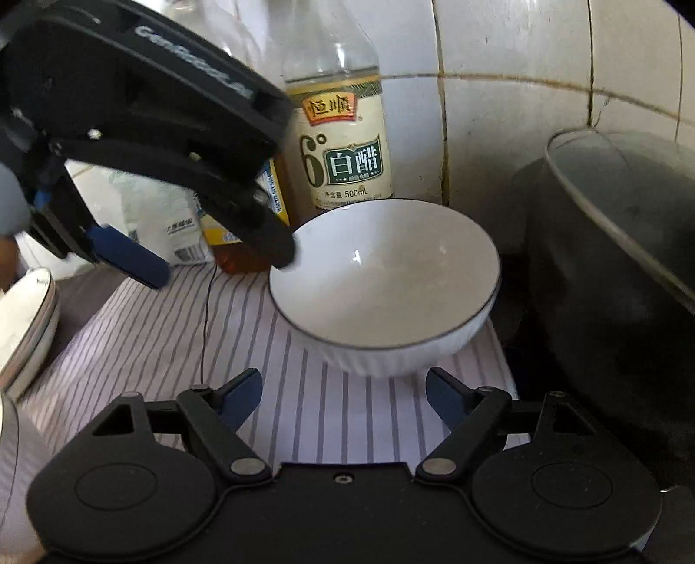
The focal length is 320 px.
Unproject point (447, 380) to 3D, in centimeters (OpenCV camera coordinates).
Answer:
(3.8, 2.9, 11.2)

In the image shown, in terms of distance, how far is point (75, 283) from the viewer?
12.36 inches

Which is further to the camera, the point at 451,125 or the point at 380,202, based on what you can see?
the point at 451,125

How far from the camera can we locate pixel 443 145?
229mm

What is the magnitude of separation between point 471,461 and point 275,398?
126 mm

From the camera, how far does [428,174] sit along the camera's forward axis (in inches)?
9.73

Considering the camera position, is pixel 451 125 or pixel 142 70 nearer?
pixel 142 70

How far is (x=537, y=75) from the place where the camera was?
0.564 ft

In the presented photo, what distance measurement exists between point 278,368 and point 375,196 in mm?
122

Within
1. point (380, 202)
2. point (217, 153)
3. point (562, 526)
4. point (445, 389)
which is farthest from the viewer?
point (380, 202)

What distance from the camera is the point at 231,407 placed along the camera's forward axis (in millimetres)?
100

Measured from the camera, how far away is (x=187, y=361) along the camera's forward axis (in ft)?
0.634

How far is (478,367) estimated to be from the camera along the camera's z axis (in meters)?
0.157

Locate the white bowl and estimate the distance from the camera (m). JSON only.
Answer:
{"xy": [384, 286], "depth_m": 0.178}

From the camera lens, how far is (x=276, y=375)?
0.176 m

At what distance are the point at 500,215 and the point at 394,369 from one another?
0.706 feet

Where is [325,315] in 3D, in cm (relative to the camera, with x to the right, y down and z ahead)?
(-0.9, 0.8, 17.3)
